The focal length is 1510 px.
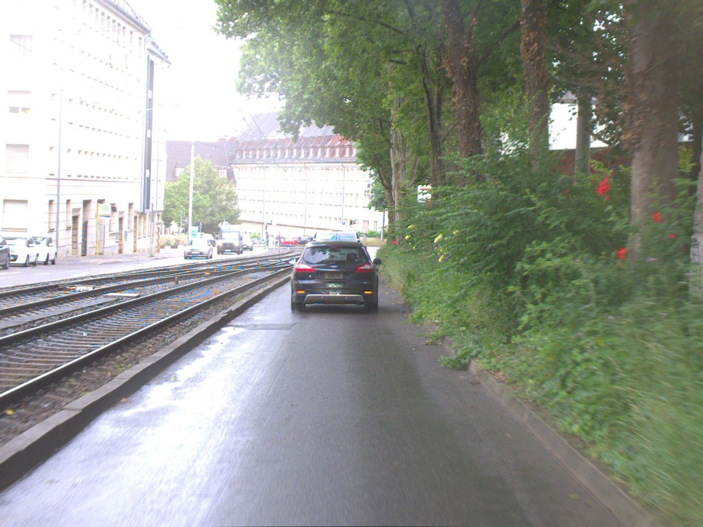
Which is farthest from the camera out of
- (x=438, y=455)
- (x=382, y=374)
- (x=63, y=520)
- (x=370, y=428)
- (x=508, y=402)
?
(x=382, y=374)

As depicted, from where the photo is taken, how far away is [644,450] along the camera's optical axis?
355 inches

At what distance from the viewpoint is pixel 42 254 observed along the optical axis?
228 ft

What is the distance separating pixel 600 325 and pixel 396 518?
459 cm

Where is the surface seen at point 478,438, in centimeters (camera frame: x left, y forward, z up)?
(-98, 1158, -134)

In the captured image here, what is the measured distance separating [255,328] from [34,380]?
9057mm

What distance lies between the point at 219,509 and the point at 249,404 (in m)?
5.26

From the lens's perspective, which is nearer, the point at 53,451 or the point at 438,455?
the point at 53,451

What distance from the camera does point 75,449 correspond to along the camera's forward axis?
35.8 ft

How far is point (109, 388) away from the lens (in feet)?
47.4

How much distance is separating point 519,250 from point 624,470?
10.2 meters

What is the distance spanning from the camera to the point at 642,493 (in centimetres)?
808

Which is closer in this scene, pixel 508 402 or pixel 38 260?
pixel 508 402

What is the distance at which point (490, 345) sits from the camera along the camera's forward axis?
1824 centimetres

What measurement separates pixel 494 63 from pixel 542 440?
29.8 metres

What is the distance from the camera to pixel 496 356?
52.6 feet

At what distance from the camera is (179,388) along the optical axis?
15157mm

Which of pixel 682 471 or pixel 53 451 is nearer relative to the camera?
pixel 682 471

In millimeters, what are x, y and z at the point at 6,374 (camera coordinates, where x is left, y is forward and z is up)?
(4003, 17431, -1278)

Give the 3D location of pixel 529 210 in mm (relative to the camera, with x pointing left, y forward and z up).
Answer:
(-2231, 18855, 662)

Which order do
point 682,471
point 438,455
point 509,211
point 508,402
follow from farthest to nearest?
point 509,211
point 508,402
point 438,455
point 682,471

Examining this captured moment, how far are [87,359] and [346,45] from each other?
26984 mm

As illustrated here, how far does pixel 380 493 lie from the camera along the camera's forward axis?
9.23 meters
